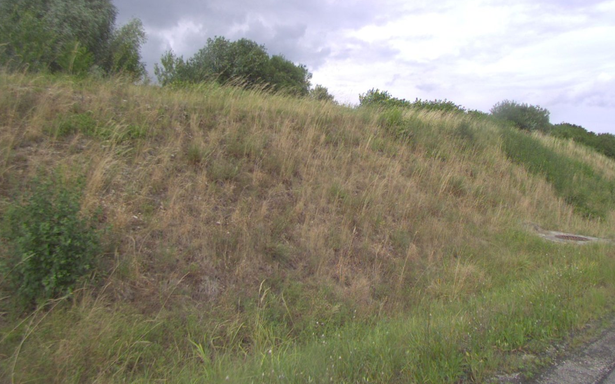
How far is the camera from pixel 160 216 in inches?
253

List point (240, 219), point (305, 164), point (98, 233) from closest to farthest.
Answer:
point (98, 233)
point (240, 219)
point (305, 164)

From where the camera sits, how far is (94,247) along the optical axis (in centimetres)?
466

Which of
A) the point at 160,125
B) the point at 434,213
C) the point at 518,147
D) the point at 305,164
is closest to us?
the point at 160,125

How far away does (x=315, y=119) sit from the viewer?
11.7 metres

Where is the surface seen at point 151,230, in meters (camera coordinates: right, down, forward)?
(-2.10, 0.50, 6.05)

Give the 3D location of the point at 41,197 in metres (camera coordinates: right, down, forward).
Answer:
(-2.84, 0.05, 4.83)

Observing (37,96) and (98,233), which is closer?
(98,233)

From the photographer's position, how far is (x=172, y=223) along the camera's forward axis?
21.1ft

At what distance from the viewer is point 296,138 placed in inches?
401

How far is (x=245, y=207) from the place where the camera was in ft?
23.5

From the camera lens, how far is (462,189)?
39.8ft

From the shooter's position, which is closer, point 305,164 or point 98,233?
point 98,233

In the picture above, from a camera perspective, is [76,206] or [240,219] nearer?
[76,206]

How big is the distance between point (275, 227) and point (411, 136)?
8.25 metres

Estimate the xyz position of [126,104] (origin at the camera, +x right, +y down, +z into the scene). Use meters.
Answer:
(-3.47, -1.63, 8.55)

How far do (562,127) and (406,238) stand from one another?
6299 cm

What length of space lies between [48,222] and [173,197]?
2.24 meters

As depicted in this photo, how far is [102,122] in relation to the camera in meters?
7.58

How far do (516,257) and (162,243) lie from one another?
6718 millimetres

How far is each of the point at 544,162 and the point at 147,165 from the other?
17.2 m

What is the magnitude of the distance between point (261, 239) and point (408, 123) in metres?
9.14

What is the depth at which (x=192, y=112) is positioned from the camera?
9.26 m
